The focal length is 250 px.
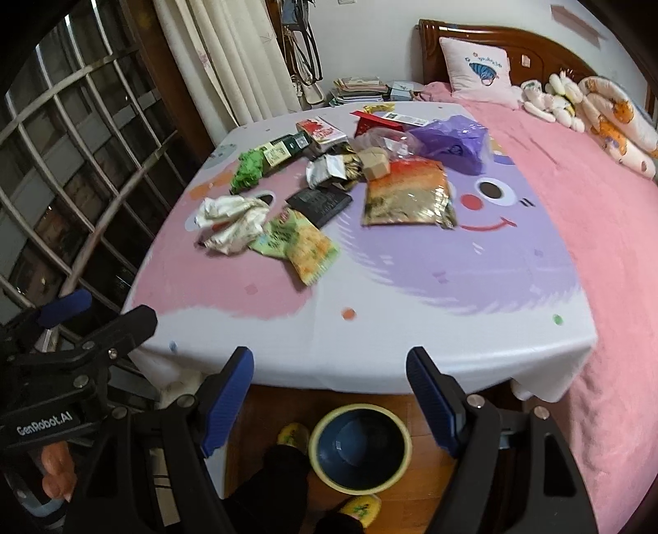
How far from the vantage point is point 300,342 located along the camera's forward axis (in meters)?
0.236

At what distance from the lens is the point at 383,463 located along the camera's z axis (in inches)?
23.75

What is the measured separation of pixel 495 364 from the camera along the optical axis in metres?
0.191

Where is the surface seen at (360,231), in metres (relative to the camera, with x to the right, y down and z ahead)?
(0.037, -0.060, 0.295)

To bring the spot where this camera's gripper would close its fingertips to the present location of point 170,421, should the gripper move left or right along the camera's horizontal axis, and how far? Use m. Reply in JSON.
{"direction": "left", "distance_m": 0.053}

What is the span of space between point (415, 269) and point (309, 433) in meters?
0.744

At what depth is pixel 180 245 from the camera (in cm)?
36.1

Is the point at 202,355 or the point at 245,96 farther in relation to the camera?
the point at 245,96

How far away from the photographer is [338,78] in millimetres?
1066

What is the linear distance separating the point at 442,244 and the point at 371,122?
26.0 cm

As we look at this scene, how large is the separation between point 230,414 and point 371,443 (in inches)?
30.83

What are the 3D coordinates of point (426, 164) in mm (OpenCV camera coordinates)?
(140, -170, 316)

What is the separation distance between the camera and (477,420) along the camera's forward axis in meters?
0.061

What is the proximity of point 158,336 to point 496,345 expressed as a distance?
0.391 m

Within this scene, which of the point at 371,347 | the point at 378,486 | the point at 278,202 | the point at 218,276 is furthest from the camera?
the point at 378,486

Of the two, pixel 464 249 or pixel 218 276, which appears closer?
pixel 464 249

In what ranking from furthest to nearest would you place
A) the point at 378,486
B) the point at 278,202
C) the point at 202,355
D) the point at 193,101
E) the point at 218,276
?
the point at 193,101
the point at 378,486
the point at 278,202
the point at 218,276
the point at 202,355

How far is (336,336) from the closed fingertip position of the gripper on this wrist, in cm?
10.5

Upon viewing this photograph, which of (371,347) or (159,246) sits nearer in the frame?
(371,347)

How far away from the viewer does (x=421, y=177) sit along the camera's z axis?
0.296 m

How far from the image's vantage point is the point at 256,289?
280 millimetres

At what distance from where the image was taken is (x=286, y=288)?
27.2 cm

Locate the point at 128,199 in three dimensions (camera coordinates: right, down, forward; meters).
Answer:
(-0.532, -0.219, 0.480)

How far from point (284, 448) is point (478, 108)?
1495 millimetres

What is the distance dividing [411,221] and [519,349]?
7.37 inches

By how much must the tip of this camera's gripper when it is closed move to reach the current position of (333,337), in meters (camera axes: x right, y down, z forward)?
(0.003, 0.015, 0.103)

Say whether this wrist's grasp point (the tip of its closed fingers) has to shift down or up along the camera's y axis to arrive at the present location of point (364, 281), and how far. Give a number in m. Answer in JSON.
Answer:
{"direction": "up", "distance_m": 0.037}
